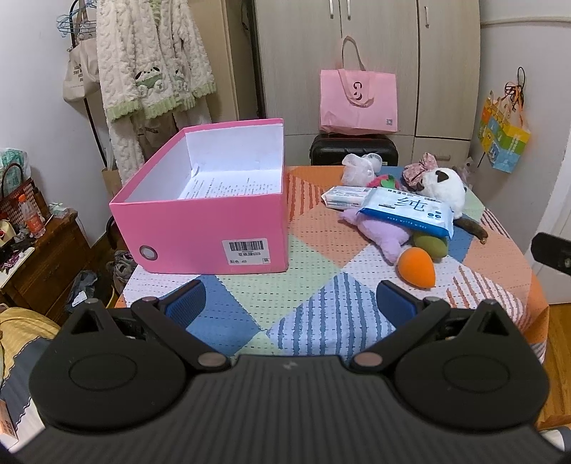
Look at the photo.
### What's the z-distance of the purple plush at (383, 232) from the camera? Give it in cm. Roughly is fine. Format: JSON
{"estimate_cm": 32}

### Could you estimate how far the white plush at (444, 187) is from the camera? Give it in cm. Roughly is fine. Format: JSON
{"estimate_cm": 34}

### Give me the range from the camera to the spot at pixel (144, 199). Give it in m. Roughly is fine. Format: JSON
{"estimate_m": 0.33}

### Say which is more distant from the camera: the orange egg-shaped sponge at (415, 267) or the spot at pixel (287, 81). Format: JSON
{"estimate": "spot at pixel (287, 81)"}

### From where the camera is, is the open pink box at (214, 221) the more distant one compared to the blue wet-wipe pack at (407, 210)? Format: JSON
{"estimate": false}

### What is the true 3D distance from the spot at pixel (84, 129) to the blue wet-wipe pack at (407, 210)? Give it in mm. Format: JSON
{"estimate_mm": 1539}

